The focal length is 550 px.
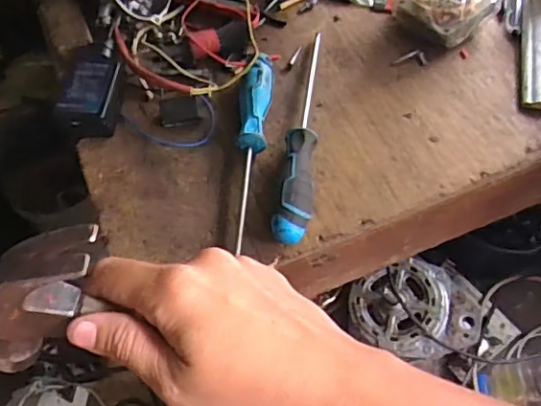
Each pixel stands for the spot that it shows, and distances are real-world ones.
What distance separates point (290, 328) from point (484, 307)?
572 millimetres

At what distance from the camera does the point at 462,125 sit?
1.695 ft

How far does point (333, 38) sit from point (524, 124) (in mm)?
213

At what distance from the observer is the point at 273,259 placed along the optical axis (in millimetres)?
464

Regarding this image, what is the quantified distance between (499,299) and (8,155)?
0.678 m

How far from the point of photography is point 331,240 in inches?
18.42

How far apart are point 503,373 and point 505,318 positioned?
0.073 meters

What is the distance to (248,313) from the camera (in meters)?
0.231

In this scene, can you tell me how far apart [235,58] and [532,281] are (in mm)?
504

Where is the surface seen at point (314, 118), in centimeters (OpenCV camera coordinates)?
(4.2, -8.2, 53.2)

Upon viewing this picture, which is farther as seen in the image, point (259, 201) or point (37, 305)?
point (259, 201)

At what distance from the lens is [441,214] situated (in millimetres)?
514

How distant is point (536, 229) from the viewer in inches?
28.64

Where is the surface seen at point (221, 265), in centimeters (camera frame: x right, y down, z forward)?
(-2.2, 2.8, 24.5)

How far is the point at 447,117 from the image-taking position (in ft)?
1.724

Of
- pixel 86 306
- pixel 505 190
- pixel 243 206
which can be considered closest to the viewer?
pixel 86 306

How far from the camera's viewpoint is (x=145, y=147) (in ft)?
1.743

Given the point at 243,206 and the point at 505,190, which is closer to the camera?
the point at 243,206

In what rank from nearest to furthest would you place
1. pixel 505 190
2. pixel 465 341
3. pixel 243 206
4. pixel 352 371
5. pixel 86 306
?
1. pixel 352 371
2. pixel 86 306
3. pixel 243 206
4. pixel 505 190
5. pixel 465 341

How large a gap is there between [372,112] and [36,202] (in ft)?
1.506

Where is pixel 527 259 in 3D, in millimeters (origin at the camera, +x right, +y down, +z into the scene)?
(345, 75, 736)

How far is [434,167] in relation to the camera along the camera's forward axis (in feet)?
1.628

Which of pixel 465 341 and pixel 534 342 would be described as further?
pixel 534 342
